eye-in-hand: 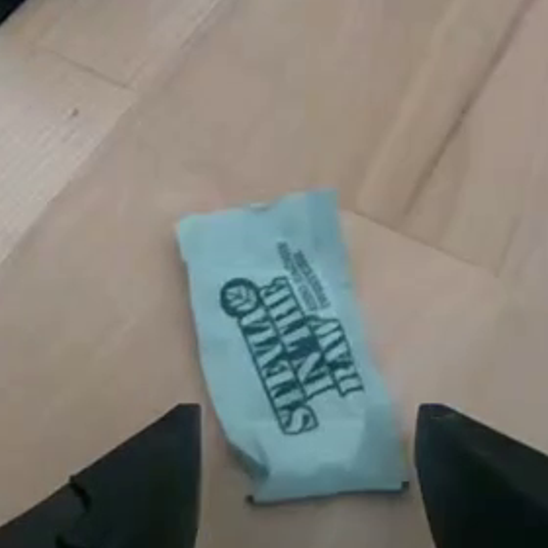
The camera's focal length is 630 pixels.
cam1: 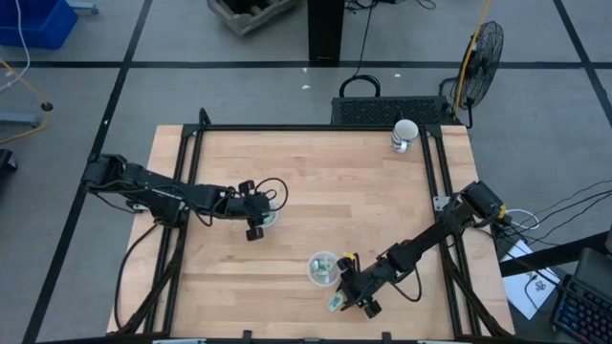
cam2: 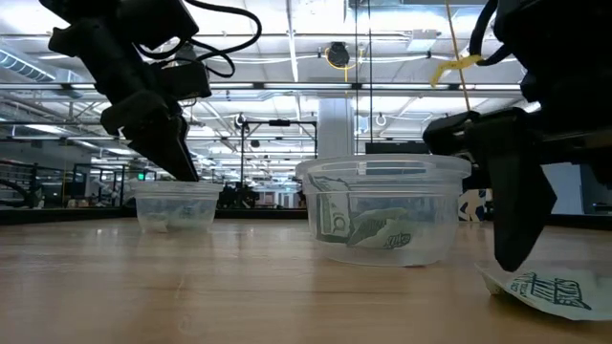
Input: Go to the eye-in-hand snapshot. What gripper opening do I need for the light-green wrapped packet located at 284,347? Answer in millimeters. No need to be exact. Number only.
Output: 31
